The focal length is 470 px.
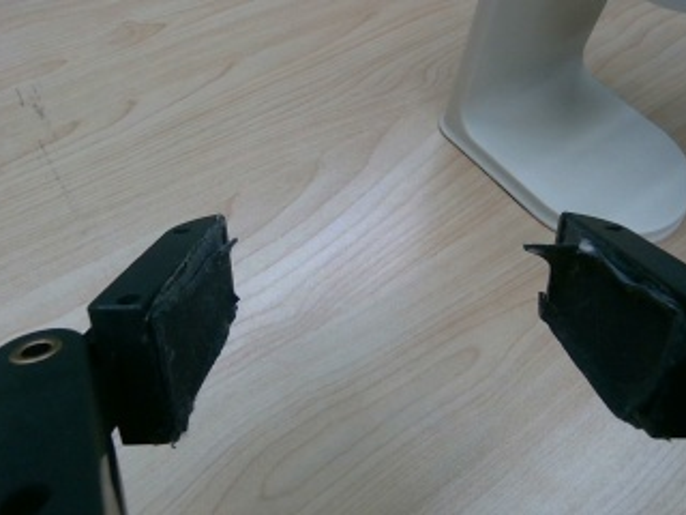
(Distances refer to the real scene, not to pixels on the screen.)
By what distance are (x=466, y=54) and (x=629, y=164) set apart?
0.354 feet

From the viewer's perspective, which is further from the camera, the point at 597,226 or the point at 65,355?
the point at 597,226

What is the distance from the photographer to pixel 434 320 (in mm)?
209

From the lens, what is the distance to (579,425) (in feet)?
0.61

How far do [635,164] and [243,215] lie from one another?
0.696 ft

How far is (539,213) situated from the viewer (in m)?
0.24

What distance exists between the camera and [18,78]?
0.28m

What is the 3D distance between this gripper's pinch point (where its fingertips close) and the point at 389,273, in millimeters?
116

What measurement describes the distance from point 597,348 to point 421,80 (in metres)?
0.24

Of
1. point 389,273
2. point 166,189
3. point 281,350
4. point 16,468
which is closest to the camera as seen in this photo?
point 16,468

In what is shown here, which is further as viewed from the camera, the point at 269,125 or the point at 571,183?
the point at 269,125

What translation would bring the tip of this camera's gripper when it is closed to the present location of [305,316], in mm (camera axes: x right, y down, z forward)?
(-25, 31, 102)

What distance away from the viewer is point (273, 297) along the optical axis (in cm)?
21.4

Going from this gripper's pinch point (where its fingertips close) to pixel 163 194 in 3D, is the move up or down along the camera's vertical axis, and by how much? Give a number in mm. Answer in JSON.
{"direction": "up", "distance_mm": 28}

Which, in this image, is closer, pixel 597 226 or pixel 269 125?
pixel 597 226

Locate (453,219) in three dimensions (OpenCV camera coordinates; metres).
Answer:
(0.057, -0.019, 0.239)

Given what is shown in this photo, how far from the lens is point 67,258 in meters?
0.22

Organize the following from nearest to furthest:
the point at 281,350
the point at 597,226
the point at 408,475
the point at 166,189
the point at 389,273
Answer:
1. the point at 597,226
2. the point at 408,475
3. the point at 281,350
4. the point at 389,273
5. the point at 166,189

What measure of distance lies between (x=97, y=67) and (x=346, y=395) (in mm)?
253

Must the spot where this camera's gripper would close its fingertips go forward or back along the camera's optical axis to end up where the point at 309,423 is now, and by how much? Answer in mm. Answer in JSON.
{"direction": "forward", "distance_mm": 78}

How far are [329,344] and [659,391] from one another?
0.467 ft

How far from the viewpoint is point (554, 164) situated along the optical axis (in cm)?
24.5

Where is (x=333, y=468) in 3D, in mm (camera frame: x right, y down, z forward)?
(-4, 80, 177)

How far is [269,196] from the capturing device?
0.24 meters

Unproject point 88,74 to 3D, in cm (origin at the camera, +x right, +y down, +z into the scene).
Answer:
(-15.5, -11.2, 28.9)

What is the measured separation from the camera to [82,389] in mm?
63

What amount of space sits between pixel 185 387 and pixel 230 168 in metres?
0.19
